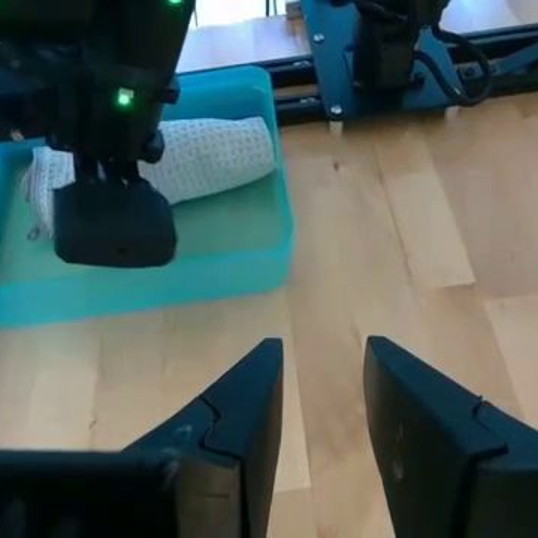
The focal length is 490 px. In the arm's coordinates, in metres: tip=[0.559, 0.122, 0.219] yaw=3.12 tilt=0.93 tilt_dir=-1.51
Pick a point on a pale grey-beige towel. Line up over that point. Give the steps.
Pale grey-beige towel: pixel (202, 157)
Spot straight below the gripper: (336, 502)
Offset right in the picture ≈ -0.087 m
Offset up in the picture ≈ 0.233 m
Picture right, in the arm's axes = (cos(yaw), sin(yaw)) = (cos(3.12), sin(3.12)) = (-1.000, 0.022)
Picture up, in the arm's axes = (-sin(yaw), cos(yaw)) = (-0.022, -1.000)
Move = offset right × picture right + offset up × picture up = -0.087 × (-1.000, 0.022) + 0.233 × (-0.022, -1.000) = (0.082, -0.235) m
Target = tip + move = (0.559, 0.122) + (0.082, -0.235) = (0.641, -0.113) m
Distance to move = √(0.082² + (-0.235)²) = 0.249 m
Lined up before moving (within 0.02 m)? 0.249 ≥ 0.02, so no
